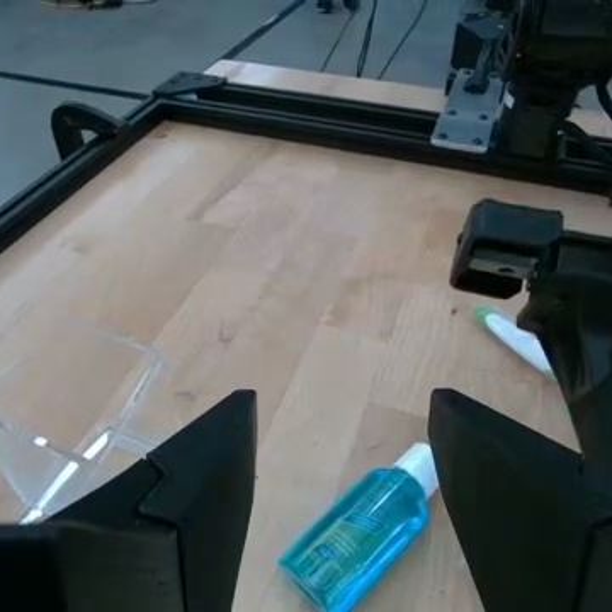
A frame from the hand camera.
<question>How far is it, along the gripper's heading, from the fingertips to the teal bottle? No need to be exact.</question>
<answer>10 cm from the fingertips.</answer>
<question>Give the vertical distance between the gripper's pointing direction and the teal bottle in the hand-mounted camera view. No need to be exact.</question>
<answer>The teal bottle is 11 cm down.</answer>
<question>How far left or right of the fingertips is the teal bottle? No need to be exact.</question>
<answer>Close to 2 cm to the right.</answer>
